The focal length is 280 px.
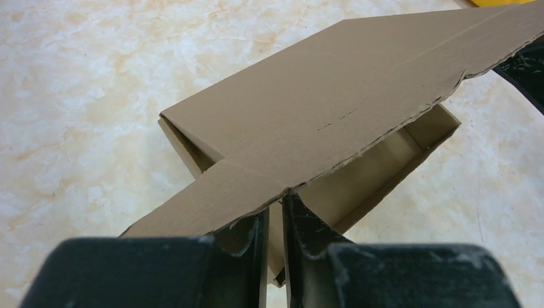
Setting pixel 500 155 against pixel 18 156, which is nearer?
pixel 18 156

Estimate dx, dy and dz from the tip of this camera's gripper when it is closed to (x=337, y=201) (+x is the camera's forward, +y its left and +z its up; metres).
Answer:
(0.151, -0.066, -0.032)

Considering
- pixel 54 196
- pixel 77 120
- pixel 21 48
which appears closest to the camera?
pixel 54 196

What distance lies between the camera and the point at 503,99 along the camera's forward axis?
1.309ft

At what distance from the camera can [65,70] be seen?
13.65 inches

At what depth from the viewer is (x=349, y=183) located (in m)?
0.307

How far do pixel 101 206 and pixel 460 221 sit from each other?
393mm

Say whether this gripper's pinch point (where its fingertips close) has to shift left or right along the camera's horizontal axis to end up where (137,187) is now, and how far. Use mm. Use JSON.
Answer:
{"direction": "left", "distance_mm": 148}

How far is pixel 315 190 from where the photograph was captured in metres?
0.304

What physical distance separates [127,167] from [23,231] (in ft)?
0.356

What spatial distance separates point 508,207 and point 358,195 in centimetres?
18.9

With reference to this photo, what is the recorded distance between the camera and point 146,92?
13.57 inches

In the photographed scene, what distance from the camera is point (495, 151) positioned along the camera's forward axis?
1.180ft

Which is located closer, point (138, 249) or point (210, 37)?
point (138, 249)

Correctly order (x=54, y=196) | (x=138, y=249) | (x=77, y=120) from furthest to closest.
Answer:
(x=77, y=120)
(x=54, y=196)
(x=138, y=249)

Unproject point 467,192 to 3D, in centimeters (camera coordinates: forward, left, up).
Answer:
(33.1, -23.0, -4.7)

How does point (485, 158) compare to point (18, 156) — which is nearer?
point (18, 156)

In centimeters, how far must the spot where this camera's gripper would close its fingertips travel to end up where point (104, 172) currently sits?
23.8

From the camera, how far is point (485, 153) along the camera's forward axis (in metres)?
0.357

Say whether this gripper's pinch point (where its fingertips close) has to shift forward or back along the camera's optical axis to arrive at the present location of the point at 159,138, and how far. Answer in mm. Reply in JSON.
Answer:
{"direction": "forward", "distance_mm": 171}

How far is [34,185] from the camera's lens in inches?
11.21

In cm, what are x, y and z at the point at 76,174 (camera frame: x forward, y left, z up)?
(29.4, 21.5, -2.1)

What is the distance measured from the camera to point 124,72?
13.92 inches

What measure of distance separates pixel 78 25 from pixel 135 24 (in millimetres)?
75

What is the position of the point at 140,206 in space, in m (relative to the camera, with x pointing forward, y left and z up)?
(0.286, 0.141, -0.055)

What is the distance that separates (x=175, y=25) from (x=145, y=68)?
0.084m

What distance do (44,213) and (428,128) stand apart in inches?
16.49
